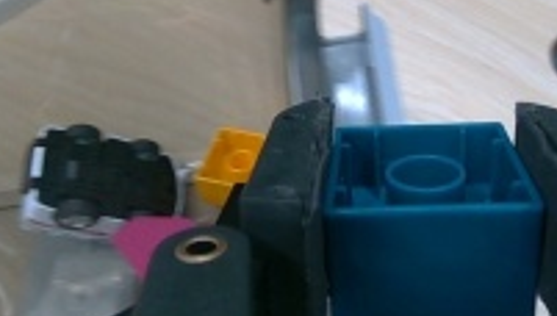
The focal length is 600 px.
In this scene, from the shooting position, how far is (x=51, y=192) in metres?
0.26

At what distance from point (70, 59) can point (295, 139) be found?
205 mm

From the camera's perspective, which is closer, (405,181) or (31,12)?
(405,181)

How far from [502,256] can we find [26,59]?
0.24 m

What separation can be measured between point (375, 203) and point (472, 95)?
24.5 cm

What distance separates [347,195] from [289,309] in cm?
2.0

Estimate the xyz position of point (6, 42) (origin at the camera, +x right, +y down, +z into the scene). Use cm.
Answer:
(-10.9, -4.7, 26.1)

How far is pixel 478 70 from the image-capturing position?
32.1 centimetres

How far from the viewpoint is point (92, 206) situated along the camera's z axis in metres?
0.26

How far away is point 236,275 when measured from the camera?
0.221 feet

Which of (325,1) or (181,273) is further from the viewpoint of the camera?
(325,1)

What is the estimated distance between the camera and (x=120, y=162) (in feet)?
0.92

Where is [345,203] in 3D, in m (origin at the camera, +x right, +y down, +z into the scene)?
(0.010, 0.007, 0.089)

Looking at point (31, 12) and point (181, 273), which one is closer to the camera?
point (181, 273)

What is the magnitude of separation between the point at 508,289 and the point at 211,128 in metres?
0.24

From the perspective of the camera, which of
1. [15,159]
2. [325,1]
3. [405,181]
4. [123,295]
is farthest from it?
[325,1]

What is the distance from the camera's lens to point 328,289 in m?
0.09

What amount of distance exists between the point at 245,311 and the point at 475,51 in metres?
0.30

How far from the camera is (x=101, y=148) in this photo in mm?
278

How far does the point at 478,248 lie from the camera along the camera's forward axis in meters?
0.08

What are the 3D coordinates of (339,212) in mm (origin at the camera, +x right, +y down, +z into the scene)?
(9, 7, 84)

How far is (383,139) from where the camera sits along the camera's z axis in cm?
10.3

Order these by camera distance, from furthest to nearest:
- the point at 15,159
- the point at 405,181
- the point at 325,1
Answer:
the point at 325,1, the point at 15,159, the point at 405,181
